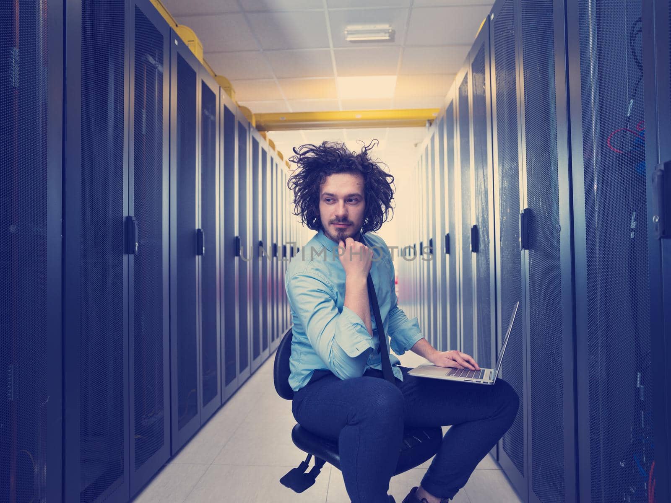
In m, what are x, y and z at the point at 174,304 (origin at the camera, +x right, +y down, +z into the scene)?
(-0.72, 0.24, 2.07)

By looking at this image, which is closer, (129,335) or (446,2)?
(129,335)

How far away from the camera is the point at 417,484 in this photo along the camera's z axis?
6.03 ft

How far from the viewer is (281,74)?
4.22m

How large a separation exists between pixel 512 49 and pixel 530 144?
0.39 meters

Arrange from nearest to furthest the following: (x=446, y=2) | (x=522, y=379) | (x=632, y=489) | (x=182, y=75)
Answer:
(x=632, y=489) → (x=522, y=379) → (x=182, y=75) → (x=446, y=2)

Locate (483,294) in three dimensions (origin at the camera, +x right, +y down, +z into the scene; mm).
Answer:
(662, 194, 2086)

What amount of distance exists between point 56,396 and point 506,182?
5.11 feet

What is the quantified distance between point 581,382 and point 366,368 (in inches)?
21.7

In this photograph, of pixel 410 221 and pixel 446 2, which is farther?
pixel 410 221

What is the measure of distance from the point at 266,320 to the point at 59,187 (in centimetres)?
309

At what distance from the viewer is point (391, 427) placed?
3.37 ft

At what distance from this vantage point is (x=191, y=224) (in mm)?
2303

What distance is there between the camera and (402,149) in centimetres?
693

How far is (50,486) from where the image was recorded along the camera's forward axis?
1165 mm

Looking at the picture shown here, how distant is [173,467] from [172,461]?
7 cm

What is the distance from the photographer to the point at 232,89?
3.48 m

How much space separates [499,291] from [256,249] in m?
2.27

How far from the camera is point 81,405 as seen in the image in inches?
52.2

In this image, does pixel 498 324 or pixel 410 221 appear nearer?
pixel 498 324

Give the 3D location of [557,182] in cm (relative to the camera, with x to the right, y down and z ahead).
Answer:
(61, -19, 128)

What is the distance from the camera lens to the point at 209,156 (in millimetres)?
2572

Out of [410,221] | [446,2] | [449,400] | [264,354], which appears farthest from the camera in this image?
[410,221]
